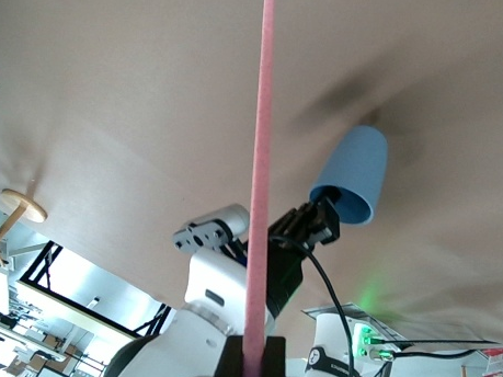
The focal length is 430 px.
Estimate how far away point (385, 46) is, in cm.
44.6
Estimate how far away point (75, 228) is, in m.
1.215
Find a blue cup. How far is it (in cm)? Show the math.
Position in the image: (354, 170)
Edge pixels: (330, 158), (380, 187)
Size in the image = √((380 - 330)² + (187 - 158)²) = 58 px
True size ≈ 6.3 cm
Depth = focal length · true size / size in the image = 430 · 6.3 / 58 = 46.7 cm
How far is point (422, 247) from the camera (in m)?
0.706
